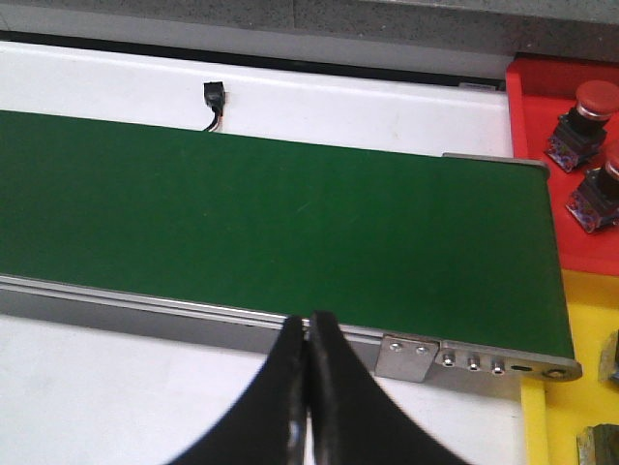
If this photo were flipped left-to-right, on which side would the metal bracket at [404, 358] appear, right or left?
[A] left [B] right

[A]

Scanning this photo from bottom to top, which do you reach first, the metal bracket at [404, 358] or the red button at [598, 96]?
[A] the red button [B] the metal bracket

[B]

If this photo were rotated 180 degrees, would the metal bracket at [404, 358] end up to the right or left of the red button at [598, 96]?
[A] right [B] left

[A]

